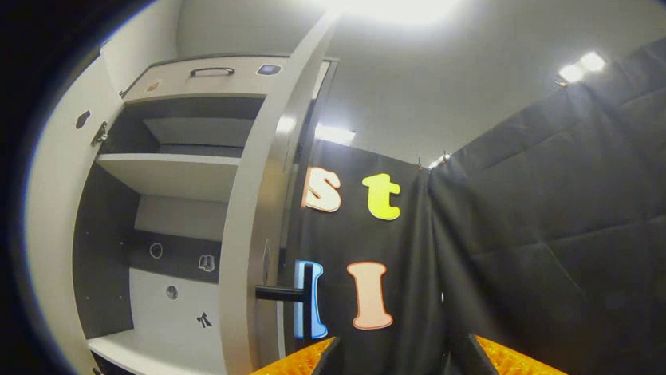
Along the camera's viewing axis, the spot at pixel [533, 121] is 71.4 cm out.
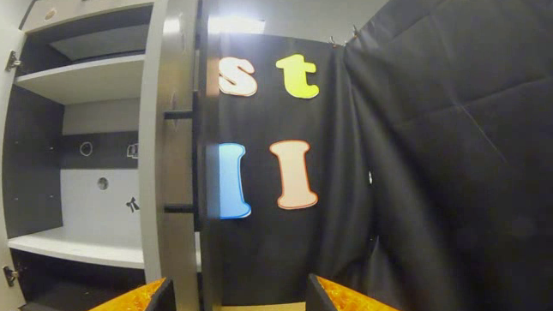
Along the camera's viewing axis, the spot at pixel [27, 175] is 52.2 cm out.
